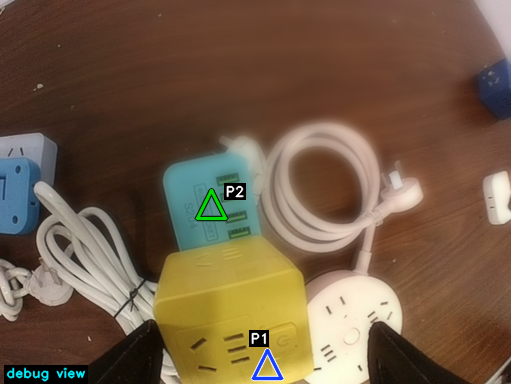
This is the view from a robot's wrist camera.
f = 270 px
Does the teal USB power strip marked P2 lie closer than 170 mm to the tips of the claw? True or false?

True

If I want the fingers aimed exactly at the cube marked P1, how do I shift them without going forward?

Right 1 mm, down 17 mm

